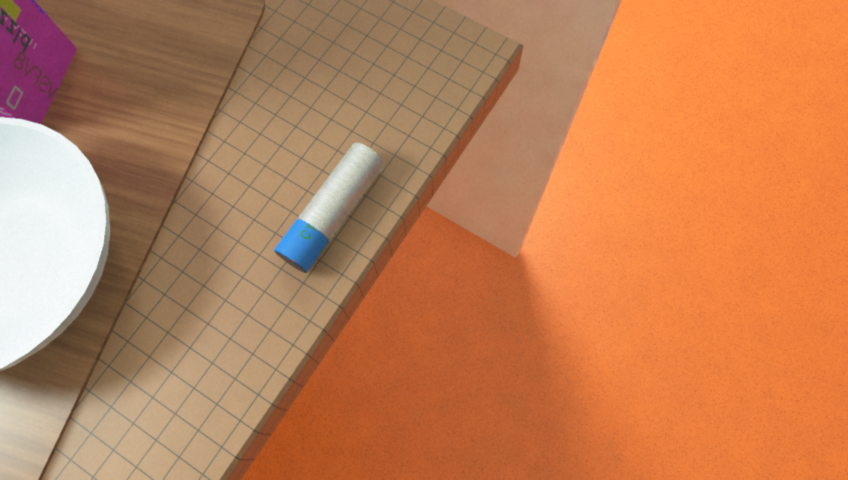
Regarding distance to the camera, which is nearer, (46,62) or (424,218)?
(46,62)

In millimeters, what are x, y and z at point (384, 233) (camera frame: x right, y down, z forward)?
(-19, -3, 302)

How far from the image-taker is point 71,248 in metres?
0.295

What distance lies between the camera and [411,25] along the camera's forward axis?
34.1 cm

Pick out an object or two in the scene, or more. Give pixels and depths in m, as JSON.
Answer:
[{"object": "battery", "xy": [329, 207], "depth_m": 0.287}]

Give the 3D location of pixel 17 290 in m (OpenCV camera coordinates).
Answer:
(-0.188, 0.023, 0.289)

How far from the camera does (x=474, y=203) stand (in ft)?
3.474

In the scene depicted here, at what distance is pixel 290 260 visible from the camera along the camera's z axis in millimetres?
282

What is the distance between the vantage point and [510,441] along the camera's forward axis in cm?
106.6

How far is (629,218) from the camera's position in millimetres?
1193

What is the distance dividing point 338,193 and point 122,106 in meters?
0.131

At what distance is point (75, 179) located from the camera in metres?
0.293

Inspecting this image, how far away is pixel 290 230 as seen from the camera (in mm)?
286

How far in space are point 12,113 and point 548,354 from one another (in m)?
0.951

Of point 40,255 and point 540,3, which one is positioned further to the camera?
point 540,3

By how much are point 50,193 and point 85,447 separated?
12.1 cm

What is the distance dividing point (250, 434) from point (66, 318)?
0.089 meters

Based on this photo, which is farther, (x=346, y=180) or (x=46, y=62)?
(x=46, y=62)
